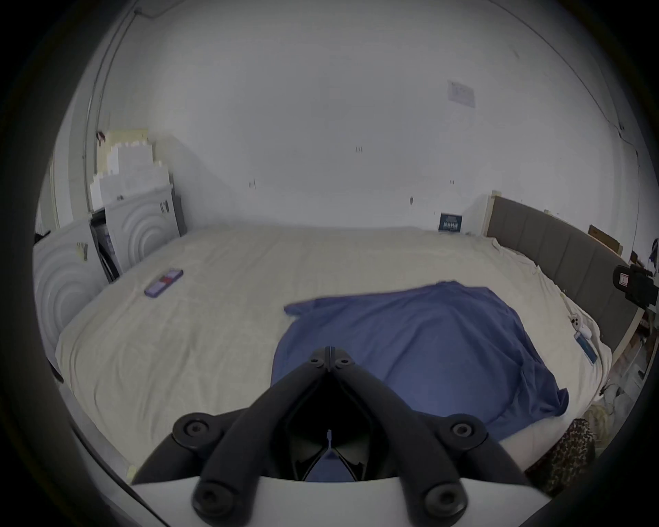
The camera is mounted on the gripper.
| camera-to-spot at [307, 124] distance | 915 millimeters |
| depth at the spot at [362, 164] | 1010 millimeters |
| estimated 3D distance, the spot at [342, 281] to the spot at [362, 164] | 776 millimeters |
